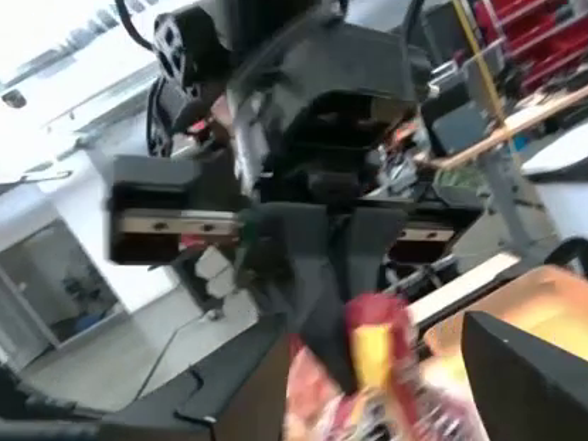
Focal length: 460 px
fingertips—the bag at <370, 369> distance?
45 mm.
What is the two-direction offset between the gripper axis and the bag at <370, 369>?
Right: 2 mm, down: 33 mm.
